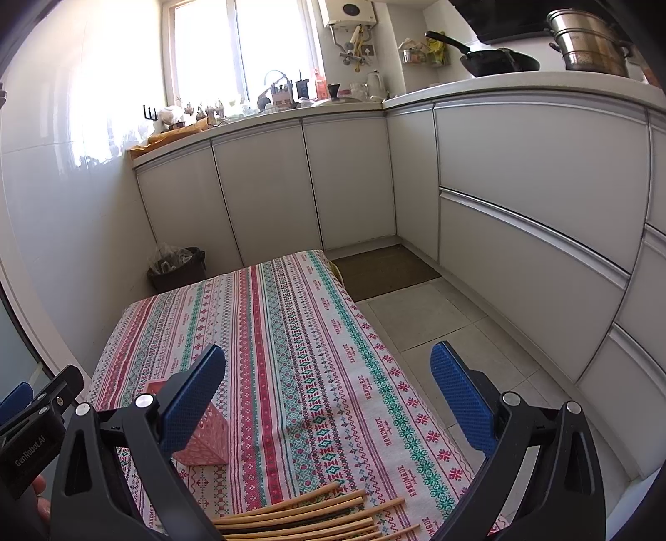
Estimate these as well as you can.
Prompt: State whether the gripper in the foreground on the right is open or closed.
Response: Open

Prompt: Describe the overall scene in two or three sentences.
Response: A kitchen with pale cabinets along two sides is seen past black gripper jaws with blue pads. In the foreground, a table covered with a colourful patterned cloth holds a pink box-shaped container and several thin wooden sticks. Cookware and other kitchen items sit on the counter, and a window lets in bright light.

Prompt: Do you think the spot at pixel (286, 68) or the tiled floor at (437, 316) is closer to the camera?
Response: tiled floor at (437, 316)

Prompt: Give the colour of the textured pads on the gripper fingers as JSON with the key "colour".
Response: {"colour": "blue"}

